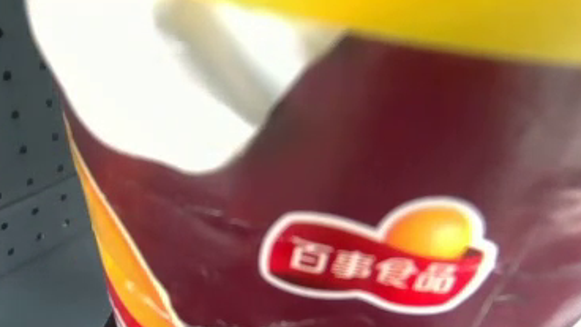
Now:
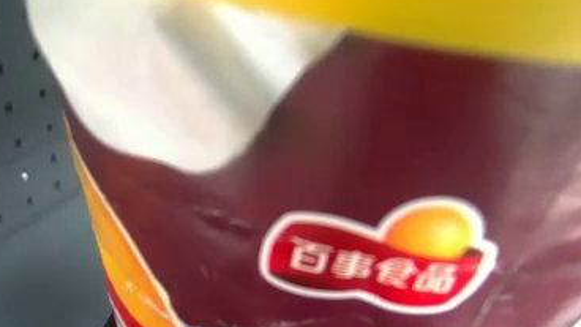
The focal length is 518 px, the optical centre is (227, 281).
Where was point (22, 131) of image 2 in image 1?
[34, 171]
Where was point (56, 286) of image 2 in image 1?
[60, 313]
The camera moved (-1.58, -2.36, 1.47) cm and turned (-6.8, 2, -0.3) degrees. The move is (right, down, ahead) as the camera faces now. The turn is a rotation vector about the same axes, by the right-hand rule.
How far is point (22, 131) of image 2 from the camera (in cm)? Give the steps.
Same point in image 1: (34, 171)
Lens distortion: small
With the camera's turn undone = (34, 171) rotated by (6.8, -2, 0.3) degrees = (7, 102)
Disparity in y = 102 - 131 = -29 px
Pixels from centre = 102 - 281 = -179 px
Depth = (focal length × move down - pixels from centre × move ahead) / disparity = (518 × (-2.36) - (-179) × 1.47) / (-29) = (-1222.48 - (-263.13)) / (-29) = -959.35 / (-29) = 33.1 cm
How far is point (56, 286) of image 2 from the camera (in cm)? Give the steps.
Same point in image 1: (60, 313)
Lens distortion: small
With the camera's turn undone = (60, 313) rotated by (6.8, -2, 0.3) degrees = (40, 251)
Disparity in y = 251 - 286 = -35 px
Pixels from centre = 251 - 281 = -30 px
Depth = (focal length × move down - pixels from centre × move ahead) / disparity = (518 × (-2.36) - (-30) × 1.47) / (-35) = (-1222.48 - (-44.1)) / (-35) = -1178.38 / (-35) = 33.7 cm
